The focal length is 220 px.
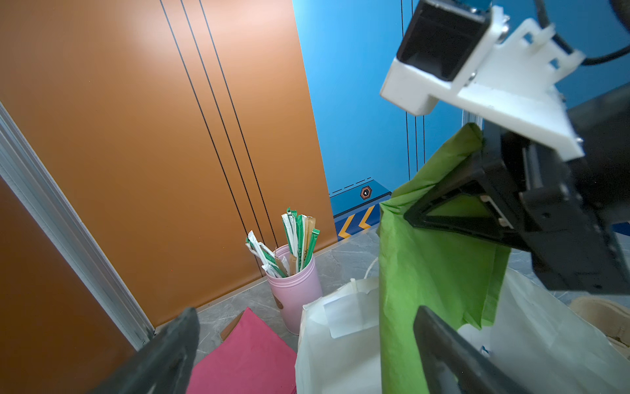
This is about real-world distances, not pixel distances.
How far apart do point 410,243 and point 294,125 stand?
0.485 m

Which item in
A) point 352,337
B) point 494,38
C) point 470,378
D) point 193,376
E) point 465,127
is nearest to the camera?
point 470,378

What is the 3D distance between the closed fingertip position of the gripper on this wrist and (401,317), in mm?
95

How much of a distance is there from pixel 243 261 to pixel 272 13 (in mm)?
611

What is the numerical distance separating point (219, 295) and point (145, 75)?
56.7cm

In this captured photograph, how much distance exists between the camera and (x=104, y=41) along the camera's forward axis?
0.427m

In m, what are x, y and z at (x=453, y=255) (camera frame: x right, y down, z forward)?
(0.123, 0.049, 0.185)

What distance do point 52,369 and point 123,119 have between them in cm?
44.2

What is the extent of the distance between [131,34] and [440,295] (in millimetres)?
644

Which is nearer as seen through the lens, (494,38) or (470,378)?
(470,378)

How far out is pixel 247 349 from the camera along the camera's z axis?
0.439 m

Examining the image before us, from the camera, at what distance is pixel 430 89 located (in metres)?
0.109

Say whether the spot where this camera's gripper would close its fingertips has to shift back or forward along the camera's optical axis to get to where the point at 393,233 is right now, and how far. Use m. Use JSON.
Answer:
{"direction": "forward", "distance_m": 0.086}

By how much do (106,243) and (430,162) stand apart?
0.689 m

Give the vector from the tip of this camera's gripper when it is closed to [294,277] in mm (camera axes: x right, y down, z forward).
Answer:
(-24, 102, 332)

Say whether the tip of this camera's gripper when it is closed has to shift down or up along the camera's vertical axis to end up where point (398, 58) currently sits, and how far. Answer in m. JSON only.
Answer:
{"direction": "up", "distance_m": 0.113}

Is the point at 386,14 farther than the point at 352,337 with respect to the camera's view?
Yes

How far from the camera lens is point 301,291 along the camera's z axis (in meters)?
0.440

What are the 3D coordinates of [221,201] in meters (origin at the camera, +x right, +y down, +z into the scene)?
(-0.229, 0.022, 0.594)

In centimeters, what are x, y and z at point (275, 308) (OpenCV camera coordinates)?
(-8.1, 27.5, 56.4)

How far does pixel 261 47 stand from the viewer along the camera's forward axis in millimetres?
522

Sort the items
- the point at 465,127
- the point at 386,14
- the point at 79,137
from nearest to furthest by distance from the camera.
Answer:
the point at 465,127 < the point at 79,137 < the point at 386,14

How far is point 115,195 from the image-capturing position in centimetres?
50.5

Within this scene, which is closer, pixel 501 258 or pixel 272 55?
pixel 501 258

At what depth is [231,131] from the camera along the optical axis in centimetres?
55.2

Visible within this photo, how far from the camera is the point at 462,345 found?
69mm

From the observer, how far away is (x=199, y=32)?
1.556 feet
